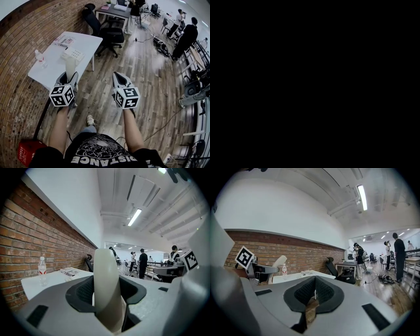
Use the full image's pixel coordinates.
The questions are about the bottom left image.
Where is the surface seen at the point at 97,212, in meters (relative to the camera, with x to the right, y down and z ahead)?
(-0.278, -1.372, 1.465)

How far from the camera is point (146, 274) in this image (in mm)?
2876

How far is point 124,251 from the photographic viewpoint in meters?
5.008

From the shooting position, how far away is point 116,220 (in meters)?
2.575

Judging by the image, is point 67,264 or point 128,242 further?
point 128,242

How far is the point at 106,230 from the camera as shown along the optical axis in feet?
11.525

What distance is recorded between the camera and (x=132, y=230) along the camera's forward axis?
3402 mm

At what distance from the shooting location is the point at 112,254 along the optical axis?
10.7cm

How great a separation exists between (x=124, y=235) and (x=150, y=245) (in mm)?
2432

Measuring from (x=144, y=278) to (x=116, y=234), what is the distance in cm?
348.4

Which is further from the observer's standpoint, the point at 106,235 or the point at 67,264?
the point at 106,235

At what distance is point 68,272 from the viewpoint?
0.505m

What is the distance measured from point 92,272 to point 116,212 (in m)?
2.235

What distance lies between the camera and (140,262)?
7.826ft

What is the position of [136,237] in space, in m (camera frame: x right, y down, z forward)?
(2.327, -1.059, 3.380)

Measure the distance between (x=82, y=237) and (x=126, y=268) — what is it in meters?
4.432

